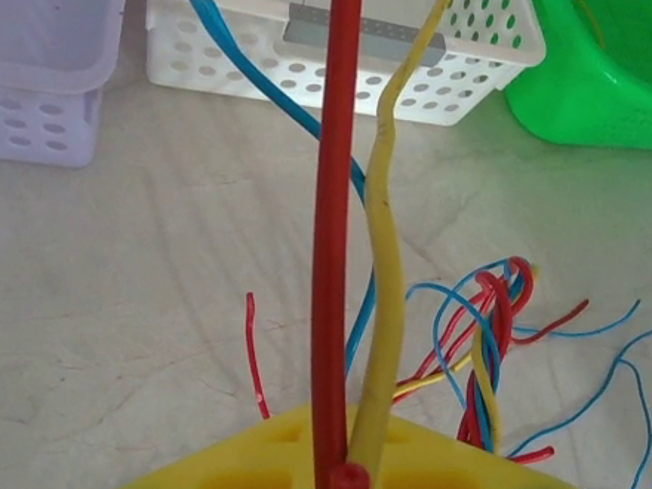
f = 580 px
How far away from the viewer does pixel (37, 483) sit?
About 23 cm.
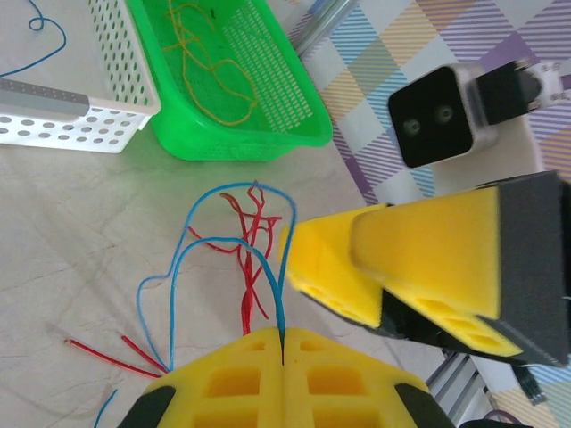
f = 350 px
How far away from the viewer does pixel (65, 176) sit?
About 32 cm.
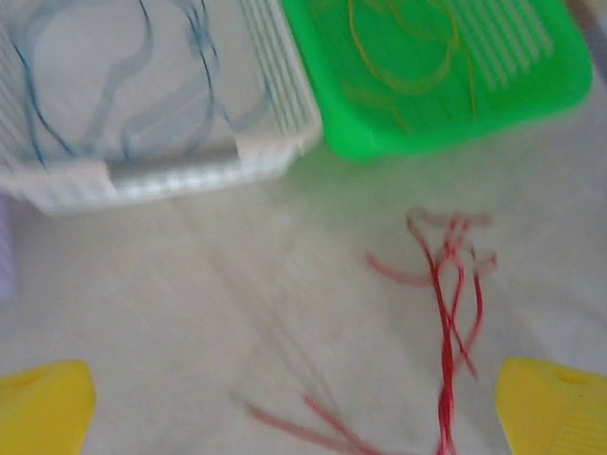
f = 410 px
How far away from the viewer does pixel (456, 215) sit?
About 40 cm.
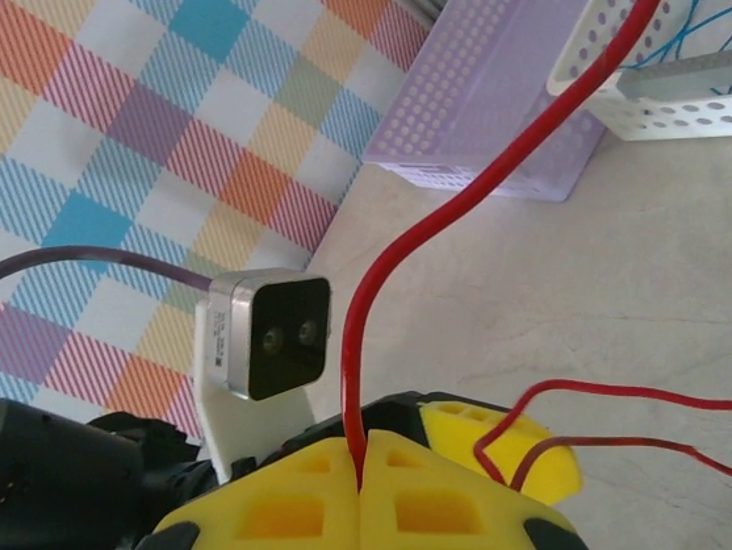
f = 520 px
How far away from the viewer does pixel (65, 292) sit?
About 70 cm.
